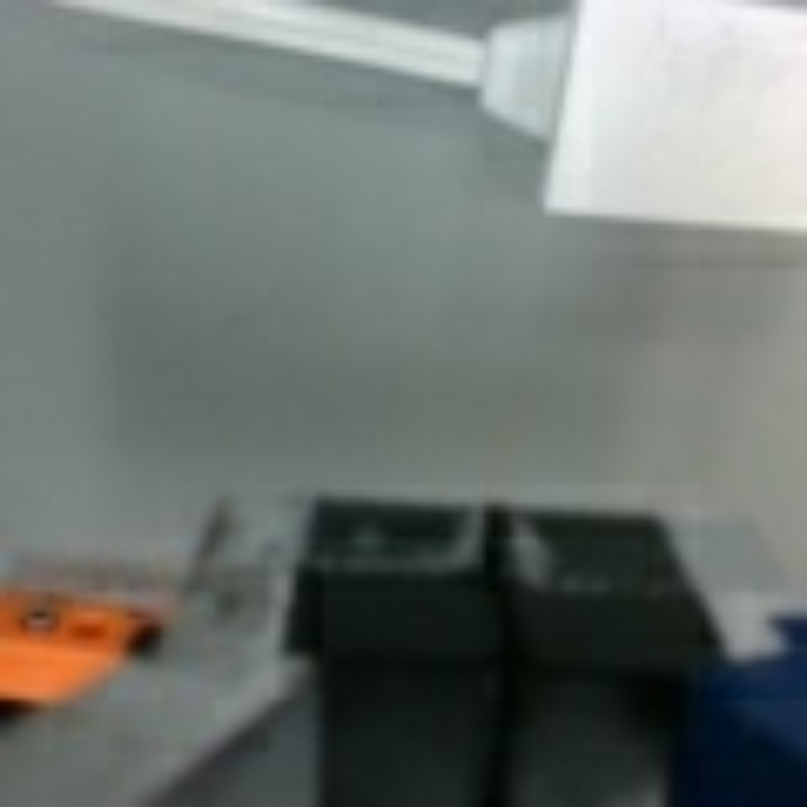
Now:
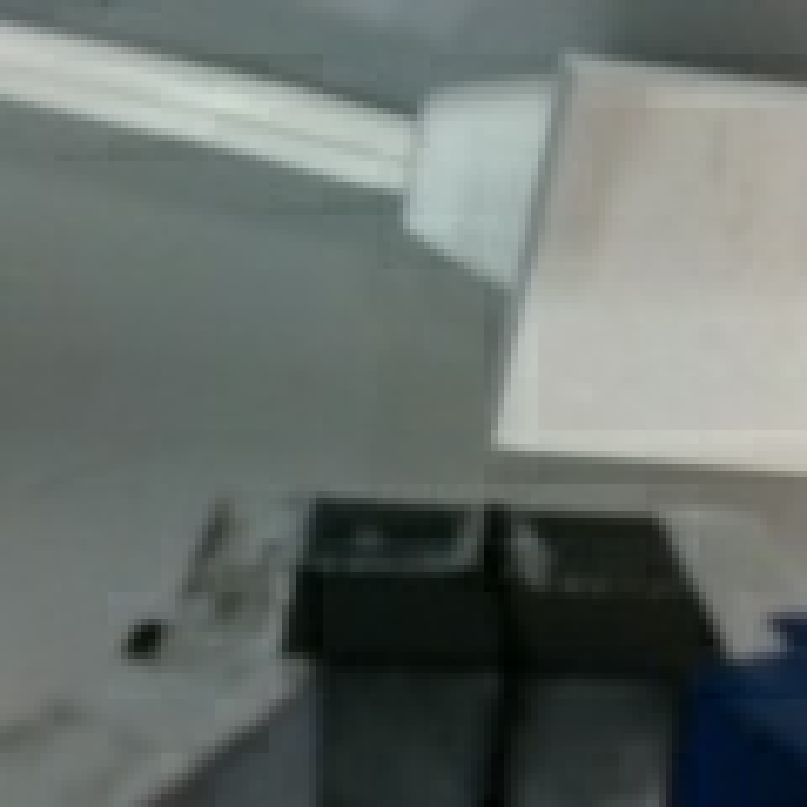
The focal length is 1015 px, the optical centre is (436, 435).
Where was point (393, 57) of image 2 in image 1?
[470, 13]
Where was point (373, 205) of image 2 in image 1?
[456, 109]
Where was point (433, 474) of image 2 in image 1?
[495, 293]
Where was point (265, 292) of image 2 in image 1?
[387, 171]
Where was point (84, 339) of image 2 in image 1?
[269, 211]
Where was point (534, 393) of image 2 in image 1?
[570, 179]
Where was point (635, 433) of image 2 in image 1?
[628, 202]
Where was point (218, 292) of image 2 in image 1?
[357, 173]
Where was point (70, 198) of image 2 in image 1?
[266, 115]
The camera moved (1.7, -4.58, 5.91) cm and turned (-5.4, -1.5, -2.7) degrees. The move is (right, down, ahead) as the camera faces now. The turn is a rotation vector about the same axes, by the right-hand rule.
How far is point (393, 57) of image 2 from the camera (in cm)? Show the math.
Match in image 1: (470, 13)
Lens distortion: small
Corrected for the turn = (470, 13) rotated by (5.4, 1.5, 2.7) degrees = (522, -102)
Disparity in y = -102 - 57 = -159 px
Pixels from centre = -102 - 435 = -537 px
Depth = (focal length * move down - pixels from centre * move ahead) / disparity = (1015 * (-4.58) - (-537) * 5.91) / (-159) = (-4648.7 - (-3173.67)) / (-159) = -1475.03 / (-159) = 9.3 cm
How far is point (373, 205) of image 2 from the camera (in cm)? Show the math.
Match in image 1: (456, 109)
Lens distortion: small
Corrected for the turn = (456, 109) rotated by (5.4, 1.5, 2.7) degrees = (502, 1)
Disparity in y = 1 - 205 = -204 px
Pixels from centre = 1 - 435 = -434 px
Depth = (focal length * move down - pixels from centre * move ahead) / disparity = (1015 * (-4.58) - (-434) * 5.91) / (-204) = (-4648.7 - (-2564.94)) / (-204) = -2083.76 / (-204) = 10.2 cm
